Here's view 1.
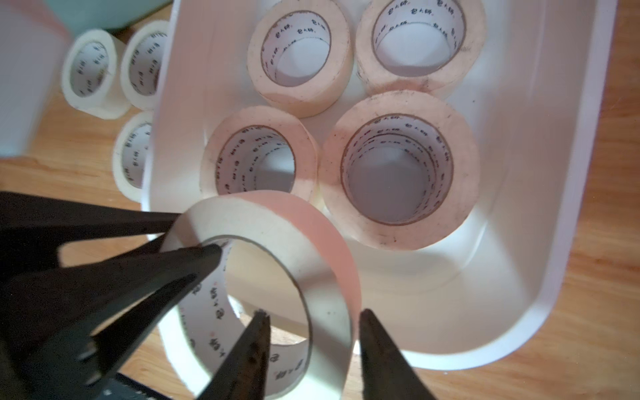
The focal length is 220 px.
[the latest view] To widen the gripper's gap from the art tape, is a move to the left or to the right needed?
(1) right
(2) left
1

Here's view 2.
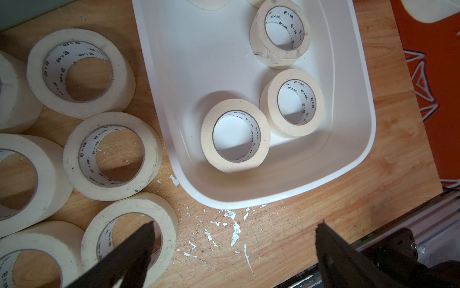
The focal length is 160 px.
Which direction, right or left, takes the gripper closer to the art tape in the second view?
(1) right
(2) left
2

